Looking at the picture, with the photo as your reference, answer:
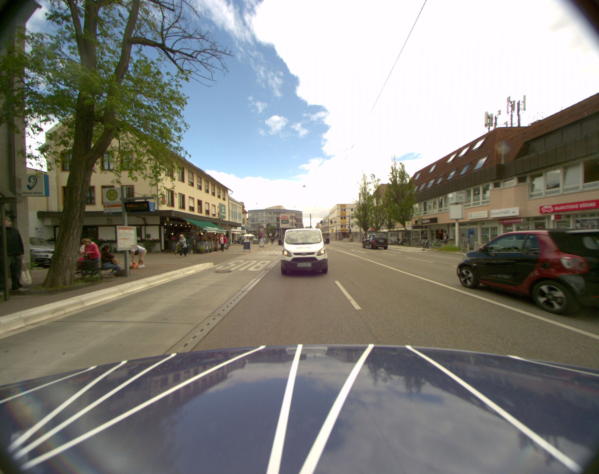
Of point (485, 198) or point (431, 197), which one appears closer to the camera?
point (485, 198)

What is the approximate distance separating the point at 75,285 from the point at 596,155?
30.8 m

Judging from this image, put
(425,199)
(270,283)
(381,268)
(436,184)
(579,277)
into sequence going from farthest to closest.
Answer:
(425,199)
(436,184)
(381,268)
(270,283)
(579,277)

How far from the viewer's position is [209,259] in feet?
51.9

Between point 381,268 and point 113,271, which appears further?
point 381,268

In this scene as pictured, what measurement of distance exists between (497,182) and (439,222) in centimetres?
943

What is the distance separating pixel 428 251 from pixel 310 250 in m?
18.1

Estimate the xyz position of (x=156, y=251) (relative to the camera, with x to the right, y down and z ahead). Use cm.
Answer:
(-1288, 111, 1882)

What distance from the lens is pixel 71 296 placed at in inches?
231

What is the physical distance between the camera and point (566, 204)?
1677cm

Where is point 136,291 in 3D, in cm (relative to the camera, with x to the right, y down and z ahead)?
(-490, 156, 628)

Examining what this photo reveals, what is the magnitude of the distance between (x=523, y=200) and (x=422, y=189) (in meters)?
15.7

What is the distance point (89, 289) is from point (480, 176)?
32542 millimetres

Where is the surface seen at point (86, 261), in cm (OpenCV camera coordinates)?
(-797, 81, 782)

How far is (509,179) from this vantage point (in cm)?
2102

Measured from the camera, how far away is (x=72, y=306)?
15.4ft

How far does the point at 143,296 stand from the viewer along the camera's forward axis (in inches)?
239

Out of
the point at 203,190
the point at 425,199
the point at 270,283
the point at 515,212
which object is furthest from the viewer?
the point at 425,199

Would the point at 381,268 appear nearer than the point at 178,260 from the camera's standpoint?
Yes

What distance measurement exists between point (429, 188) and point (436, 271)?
2958 centimetres

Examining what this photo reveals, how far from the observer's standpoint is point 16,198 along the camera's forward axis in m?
7.62

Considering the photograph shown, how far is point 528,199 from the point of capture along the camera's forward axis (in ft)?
64.6

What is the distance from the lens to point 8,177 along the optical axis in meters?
7.47
